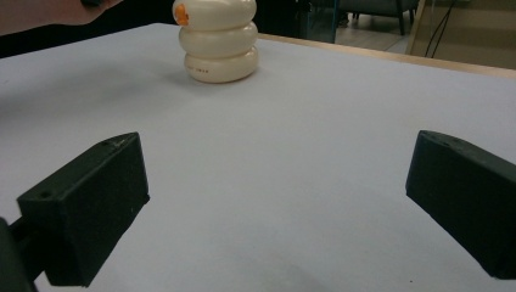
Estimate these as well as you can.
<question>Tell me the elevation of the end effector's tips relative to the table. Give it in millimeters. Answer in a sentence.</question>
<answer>I'd estimate 65 mm.</answer>
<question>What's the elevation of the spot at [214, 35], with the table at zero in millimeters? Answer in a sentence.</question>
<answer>Its height is 61 mm.</answer>
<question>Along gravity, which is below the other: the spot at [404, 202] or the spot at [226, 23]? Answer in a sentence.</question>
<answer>It's the spot at [404, 202].</answer>
